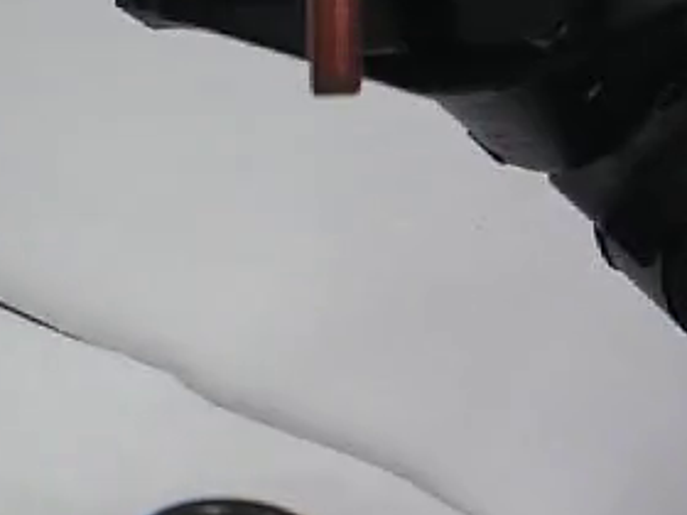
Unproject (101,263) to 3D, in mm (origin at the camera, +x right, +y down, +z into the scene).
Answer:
(-165, 4, 817)

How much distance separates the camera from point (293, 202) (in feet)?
2.536

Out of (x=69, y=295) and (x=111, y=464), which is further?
(x=69, y=295)

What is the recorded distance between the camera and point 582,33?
0.242 m

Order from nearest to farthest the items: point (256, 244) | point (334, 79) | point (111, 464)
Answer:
point (334, 79) < point (111, 464) < point (256, 244)

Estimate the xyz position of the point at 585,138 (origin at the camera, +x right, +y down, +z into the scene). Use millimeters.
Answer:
(60, -30, 317)

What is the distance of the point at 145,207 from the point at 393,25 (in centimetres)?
57.4

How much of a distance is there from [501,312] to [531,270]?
0.032 metres

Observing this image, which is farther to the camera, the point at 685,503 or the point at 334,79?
the point at 685,503

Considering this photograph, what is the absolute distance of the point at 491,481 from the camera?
0.786 metres

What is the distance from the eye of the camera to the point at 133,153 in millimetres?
792

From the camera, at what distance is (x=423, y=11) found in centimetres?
23.3

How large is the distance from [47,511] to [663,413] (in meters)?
0.369

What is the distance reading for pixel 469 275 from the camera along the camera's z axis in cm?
75.8

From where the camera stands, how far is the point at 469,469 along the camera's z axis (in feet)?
2.585

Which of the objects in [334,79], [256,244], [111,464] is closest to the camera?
[334,79]

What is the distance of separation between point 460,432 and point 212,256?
0.196 metres

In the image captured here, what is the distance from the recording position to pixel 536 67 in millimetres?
243

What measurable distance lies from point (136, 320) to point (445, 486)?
0.234 meters

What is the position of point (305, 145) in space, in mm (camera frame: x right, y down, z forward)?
(-24, -70, 763)

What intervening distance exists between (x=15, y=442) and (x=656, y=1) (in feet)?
1.674

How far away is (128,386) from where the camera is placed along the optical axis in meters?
0.794

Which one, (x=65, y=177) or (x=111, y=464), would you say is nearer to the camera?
(x=111, y=464)
